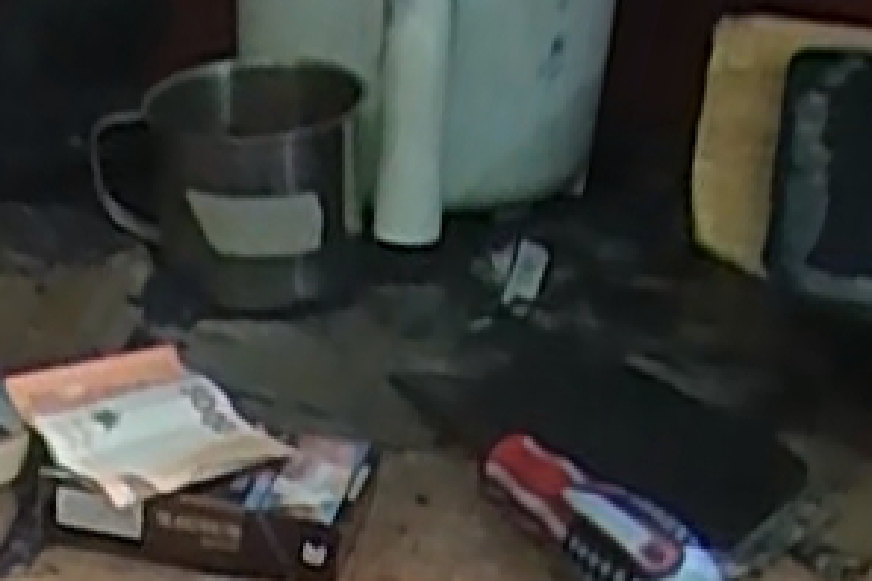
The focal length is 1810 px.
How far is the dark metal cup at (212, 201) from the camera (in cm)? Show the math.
Opposite edges: (93, 184), (357, 184)
Real size ~ 10.1 cm
Apparent size = 357 - 93 = 264 px
Distance = focal length * real size / apparent size = 1810 * 10.1 / 264 = 69.2 cm
